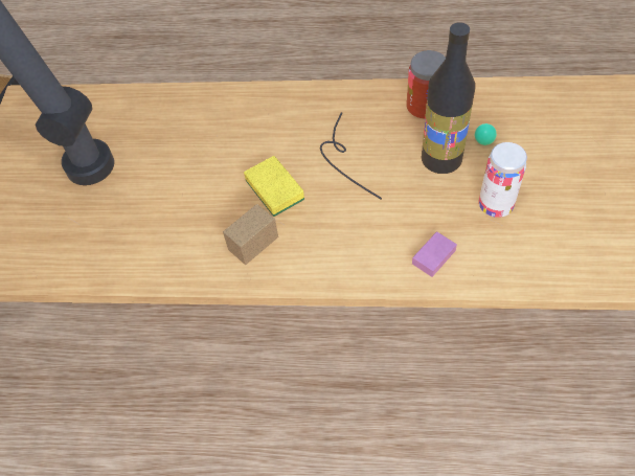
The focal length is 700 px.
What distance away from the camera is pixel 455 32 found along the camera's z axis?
3.449ft

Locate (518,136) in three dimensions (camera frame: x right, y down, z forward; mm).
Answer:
(378, -191, 1324)

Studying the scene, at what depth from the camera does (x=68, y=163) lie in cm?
130.8

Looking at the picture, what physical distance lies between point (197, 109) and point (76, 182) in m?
0.28

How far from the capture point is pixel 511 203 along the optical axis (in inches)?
46.96

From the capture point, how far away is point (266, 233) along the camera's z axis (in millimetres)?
1190

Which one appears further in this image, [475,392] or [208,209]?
[475,392]

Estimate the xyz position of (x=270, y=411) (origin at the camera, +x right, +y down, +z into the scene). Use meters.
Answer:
(-0.116, 0.427, 1.709)

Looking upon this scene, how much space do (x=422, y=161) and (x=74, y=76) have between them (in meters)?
1.57

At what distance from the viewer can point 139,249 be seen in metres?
1.23

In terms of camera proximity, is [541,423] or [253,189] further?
[541,423]

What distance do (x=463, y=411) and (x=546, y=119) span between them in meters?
0.73

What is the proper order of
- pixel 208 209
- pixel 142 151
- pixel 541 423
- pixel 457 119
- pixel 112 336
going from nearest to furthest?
pixel 457 119 → pixel 208 209 → pixel 142 151 → pixel 541 423 → pixel 112 336

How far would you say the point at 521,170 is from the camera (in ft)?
3.71

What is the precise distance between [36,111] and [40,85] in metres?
0.33

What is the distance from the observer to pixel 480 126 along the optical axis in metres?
1.30

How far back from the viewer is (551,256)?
1.18m
